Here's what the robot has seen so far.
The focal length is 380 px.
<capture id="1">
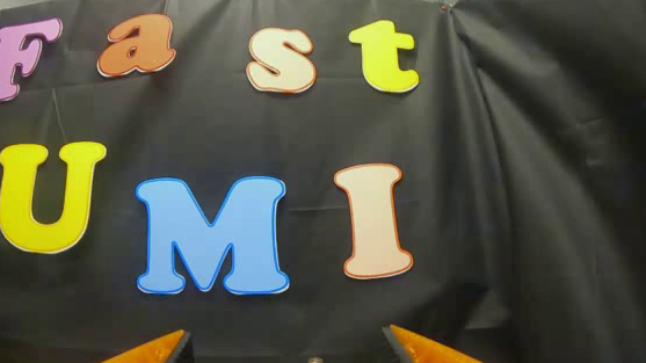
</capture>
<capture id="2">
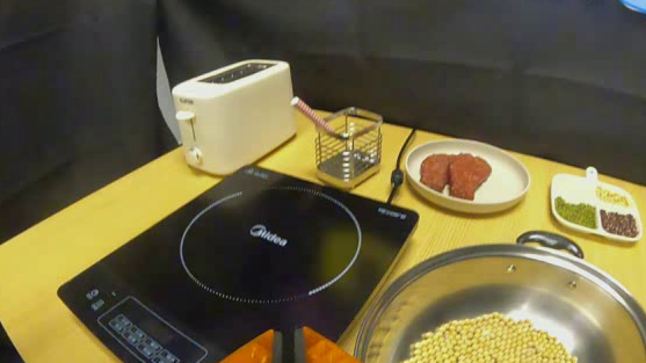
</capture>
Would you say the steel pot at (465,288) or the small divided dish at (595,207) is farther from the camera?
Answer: It's the small divided dish.
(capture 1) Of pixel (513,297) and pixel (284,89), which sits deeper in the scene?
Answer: Pixel (284,89) sits farther back.
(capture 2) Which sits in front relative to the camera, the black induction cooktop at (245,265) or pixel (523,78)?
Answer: Looks like the black induction cooktop at (245,265).
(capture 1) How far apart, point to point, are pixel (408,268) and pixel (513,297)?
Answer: 26.8 cm or so.
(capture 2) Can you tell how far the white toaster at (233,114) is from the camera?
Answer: Its depth is about 54.5 cm.
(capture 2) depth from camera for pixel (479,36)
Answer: I'd say 59.5 cm.
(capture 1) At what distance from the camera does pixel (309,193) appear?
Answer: The camera is 83.9 cm from pixel (309,193).
